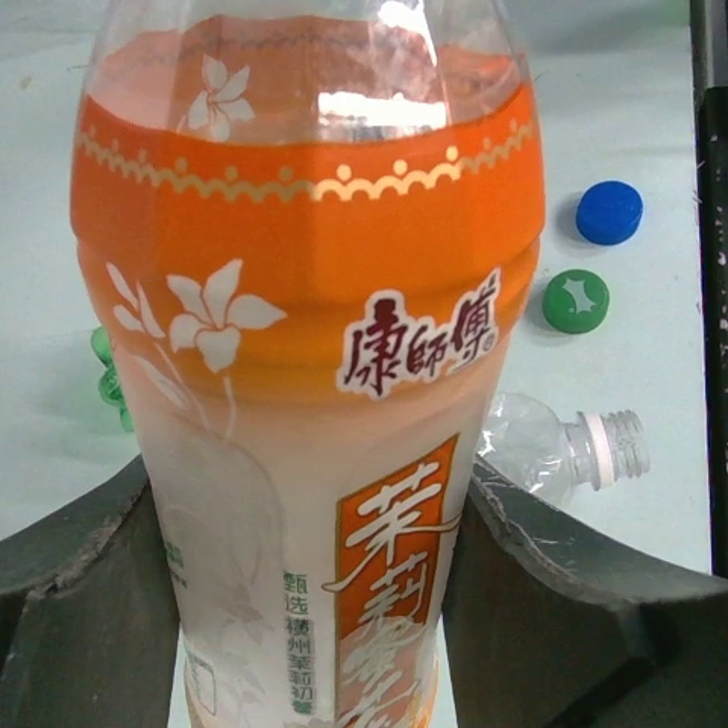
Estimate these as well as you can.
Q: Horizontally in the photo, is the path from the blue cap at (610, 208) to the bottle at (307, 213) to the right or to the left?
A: Left
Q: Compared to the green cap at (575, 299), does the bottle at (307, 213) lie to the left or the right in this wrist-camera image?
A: Left
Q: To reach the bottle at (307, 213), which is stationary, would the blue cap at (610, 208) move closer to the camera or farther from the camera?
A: Closer
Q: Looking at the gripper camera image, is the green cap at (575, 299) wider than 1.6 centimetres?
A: Yes
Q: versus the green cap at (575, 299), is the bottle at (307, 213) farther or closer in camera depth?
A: Closer
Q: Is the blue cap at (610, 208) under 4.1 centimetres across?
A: Yes
